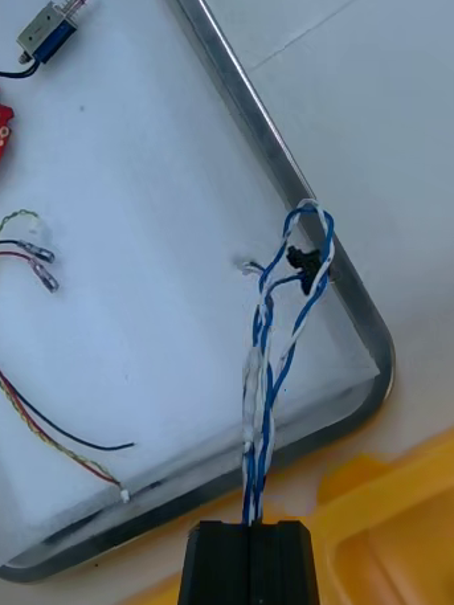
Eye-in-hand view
What's the distance to the surface at (x=46, y=555) from the camera position?
1. 48.5 cm
2. 17.6 cm
3. 29.2 cm
Answer:
3. 29.2 cm
What depth would a depth sensor at the camera report for the surface at (x=61, y=155)?
1. 227.8 cm
2. 30.2 cm
3. 59.2 cm
4. 116.1 cm
Answer:
2. 30.2 cm
Straight-line distance, the surface at (x=61, y=155) to the surface at (x=203, y=384)?
1. 15.4 cm
2. 24.0 cm
Answer:
1. 15.4 cm
Can you tell how far the surface at (x=225, y=400) is from the camera?
1. 41.0 cm
2. 28.9 cm
3. 20.4 cm
Answer:
2. 28.9 cm
Depth estimate for the surface at (x=363, y=510), please.
1. 37.7 cm
2. 21.7 cm
3. 65.4 cm
4. 12.5 cm
Answer:
2. 21.7 cm
